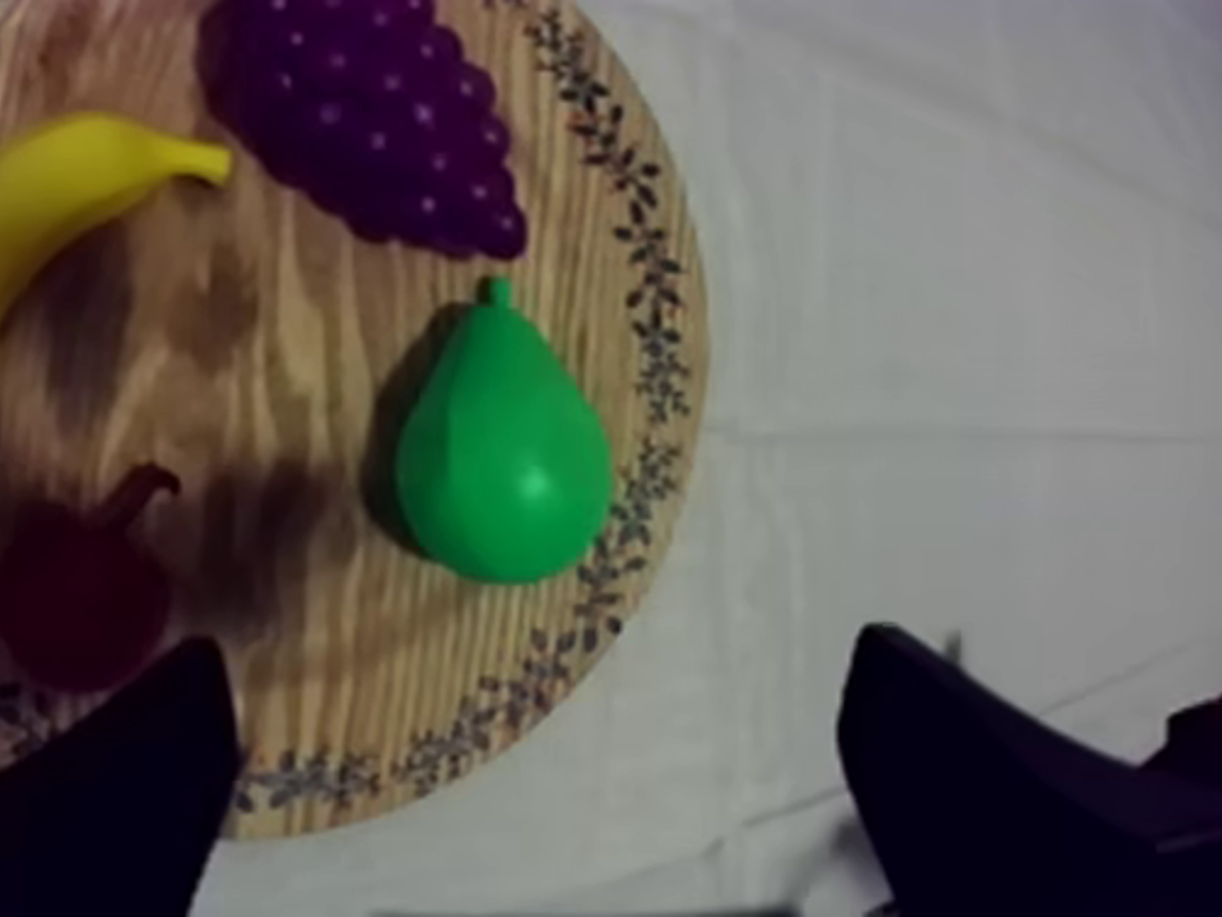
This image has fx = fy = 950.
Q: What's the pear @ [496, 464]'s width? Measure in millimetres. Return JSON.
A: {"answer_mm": 65}
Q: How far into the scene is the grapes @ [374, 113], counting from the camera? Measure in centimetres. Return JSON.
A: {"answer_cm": 25.2}
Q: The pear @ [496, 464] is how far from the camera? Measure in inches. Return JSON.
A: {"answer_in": 10.3}
